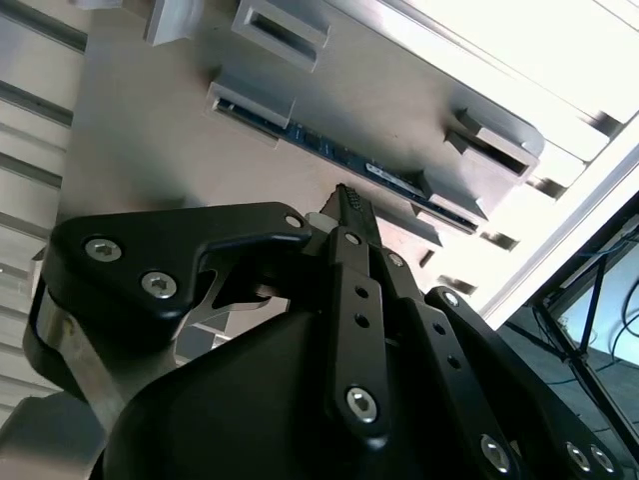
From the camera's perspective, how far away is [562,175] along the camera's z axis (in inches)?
8.40

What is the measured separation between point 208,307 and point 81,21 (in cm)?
15.6

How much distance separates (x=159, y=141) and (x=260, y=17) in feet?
0.271

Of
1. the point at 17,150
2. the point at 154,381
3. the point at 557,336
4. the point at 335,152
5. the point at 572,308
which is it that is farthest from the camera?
the point at 572,308

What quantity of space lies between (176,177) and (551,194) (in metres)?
0.208

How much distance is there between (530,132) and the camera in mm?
196

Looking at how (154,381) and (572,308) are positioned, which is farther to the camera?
(572,308)

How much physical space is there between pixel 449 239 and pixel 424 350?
0.505ft

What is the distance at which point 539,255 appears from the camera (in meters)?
0.243

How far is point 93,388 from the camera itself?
72 mm

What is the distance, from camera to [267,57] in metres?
0.177

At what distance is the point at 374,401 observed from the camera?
0.068 metres

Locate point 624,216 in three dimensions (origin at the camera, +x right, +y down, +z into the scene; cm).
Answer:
(74.5, -5.0, 95.1)

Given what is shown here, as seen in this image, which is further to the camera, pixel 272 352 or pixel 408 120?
pixel 408 120

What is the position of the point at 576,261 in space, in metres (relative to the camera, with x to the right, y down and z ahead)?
(0.672, 0.064, 1.019)

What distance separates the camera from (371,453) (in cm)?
6.1

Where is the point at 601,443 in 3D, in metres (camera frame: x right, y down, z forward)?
(0.062, 0.045, 0.085)

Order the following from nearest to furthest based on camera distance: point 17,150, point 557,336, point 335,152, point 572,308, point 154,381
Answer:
point 154,381
point 335,152
point 17,150
point 557,336
point 572,308

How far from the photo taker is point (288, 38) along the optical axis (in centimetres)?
15.4

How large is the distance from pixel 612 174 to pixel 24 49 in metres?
0.304

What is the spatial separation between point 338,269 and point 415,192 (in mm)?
104

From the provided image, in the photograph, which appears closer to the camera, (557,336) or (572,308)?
(557,336)

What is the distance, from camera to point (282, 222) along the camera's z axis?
0.386 ft
